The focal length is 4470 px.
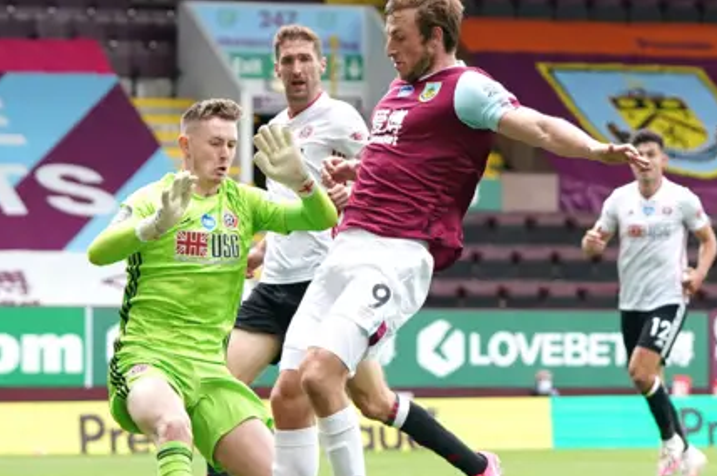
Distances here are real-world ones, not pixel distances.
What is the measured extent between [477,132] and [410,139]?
0.26 meters

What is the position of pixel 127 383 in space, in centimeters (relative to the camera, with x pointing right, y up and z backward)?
(-88, -56, -1705)

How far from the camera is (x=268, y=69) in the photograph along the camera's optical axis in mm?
66948

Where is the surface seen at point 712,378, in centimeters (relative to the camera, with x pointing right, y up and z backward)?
(445, -177, -5624)

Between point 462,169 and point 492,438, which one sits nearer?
point 462,169

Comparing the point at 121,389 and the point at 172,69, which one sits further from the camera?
the point at 172,69

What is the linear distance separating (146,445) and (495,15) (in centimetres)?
2605

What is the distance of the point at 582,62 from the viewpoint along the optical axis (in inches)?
2786

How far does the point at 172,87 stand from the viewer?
223 ft

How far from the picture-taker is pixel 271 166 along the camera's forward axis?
16.6m

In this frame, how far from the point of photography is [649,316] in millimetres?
32624

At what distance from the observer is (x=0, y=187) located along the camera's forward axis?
202ft

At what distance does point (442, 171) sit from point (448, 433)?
3222 mm

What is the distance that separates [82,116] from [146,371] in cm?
4717

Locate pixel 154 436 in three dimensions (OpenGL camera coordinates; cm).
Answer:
(-76, -74, -1666)

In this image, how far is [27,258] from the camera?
5741 cm

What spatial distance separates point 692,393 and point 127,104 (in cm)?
1216

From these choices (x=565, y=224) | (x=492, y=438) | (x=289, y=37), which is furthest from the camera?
(x=565, y=224)

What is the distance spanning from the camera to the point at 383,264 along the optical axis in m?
16.5

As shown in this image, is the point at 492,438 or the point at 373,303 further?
the point at 492,438

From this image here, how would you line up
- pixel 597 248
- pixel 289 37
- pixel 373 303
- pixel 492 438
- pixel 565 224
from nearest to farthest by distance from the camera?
pixel 373 303
pixel 289 37
pixel 597 248
pixel 492 438
pixel 565 224

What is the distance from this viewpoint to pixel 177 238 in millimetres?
17336

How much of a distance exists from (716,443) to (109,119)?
16558 millimetres
